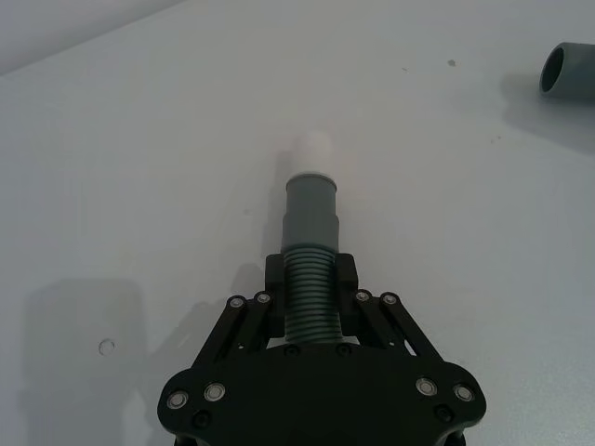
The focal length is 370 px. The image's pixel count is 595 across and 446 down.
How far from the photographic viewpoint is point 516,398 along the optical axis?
0.514ft

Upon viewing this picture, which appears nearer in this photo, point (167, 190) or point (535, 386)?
point (535, 386)

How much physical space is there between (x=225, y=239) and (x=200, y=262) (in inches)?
0.74

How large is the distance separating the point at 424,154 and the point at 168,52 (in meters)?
0.211

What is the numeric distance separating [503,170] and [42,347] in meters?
0.266

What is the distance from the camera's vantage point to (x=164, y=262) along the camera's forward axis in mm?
202

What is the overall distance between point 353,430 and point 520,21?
31.3 centimetres

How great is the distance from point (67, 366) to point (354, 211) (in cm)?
16.6

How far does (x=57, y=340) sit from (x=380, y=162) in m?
0.199

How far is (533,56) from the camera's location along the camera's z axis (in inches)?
9.95

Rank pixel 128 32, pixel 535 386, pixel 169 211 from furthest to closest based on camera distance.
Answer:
pixel 128 32
pixel 169 211
pixel 535 386

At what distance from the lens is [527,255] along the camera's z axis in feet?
0.612

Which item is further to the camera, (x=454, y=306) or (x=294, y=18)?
(x=294, y=18)

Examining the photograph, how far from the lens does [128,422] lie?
16.5 cm

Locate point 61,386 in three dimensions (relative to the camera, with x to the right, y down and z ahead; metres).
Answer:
(-0.113, 0.078, 0.174)

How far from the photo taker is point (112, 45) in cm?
29.6

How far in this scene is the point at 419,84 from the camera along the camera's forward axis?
246mm

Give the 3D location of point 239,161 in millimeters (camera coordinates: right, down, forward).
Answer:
(-36, -40, 232)

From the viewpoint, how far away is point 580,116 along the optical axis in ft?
0.743

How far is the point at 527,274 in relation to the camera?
0.182 meters

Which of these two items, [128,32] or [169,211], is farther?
[128,32]

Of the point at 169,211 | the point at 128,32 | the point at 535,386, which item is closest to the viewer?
the point at 535,386

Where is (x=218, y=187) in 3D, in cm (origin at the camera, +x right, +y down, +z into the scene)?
(-4.8, -2.3, 22.4)
